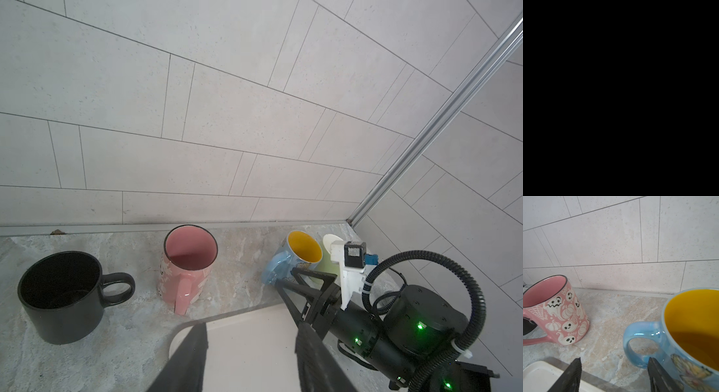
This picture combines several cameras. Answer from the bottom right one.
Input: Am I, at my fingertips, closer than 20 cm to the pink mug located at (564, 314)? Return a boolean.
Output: true
